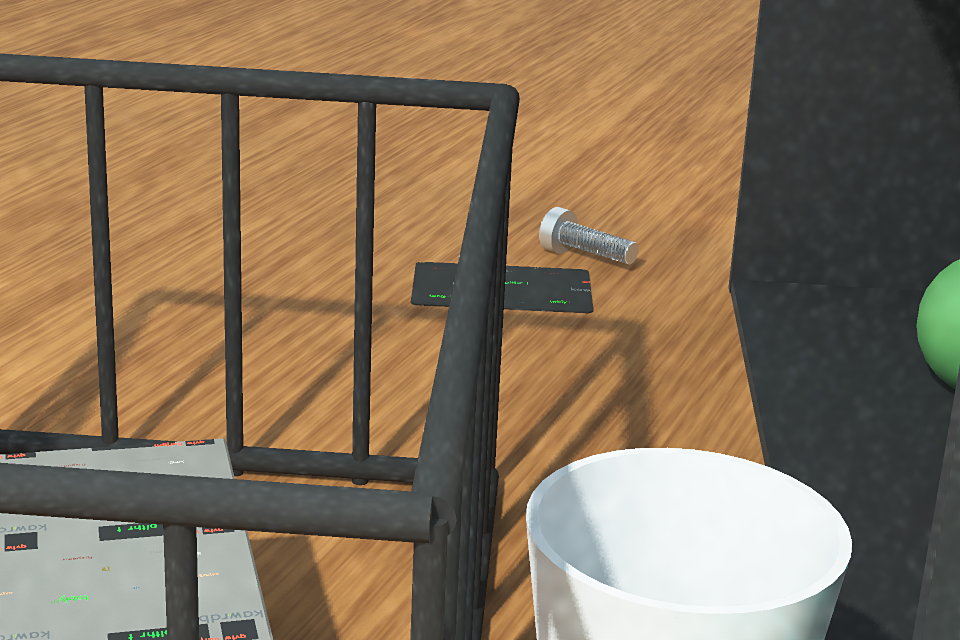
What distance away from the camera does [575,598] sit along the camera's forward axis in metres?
0.411

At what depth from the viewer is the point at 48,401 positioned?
687mm

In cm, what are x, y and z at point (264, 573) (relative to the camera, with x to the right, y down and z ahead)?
(-7.3, 8.6, 57.6)

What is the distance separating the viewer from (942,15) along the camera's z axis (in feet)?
2.516

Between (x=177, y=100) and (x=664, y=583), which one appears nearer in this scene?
(x=664, y=583)

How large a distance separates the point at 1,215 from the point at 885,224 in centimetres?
44.7

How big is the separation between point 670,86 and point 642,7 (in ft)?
0.783

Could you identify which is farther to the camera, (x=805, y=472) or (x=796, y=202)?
(x=796, y=202)

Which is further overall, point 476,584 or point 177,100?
point 177,100

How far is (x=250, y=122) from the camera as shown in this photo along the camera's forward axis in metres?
1.048

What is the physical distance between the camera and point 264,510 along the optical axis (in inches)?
12.25

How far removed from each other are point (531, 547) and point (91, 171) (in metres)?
0.247

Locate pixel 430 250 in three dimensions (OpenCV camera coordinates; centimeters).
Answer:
(-2.5, -3.5, 86.1)

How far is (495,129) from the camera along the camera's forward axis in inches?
20.70

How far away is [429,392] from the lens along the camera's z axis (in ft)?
2.329

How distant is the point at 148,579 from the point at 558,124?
67.0 cm

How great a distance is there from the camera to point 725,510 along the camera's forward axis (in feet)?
1.545

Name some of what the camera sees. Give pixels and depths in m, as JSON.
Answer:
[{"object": "card", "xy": [519, 287], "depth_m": 0.819}]
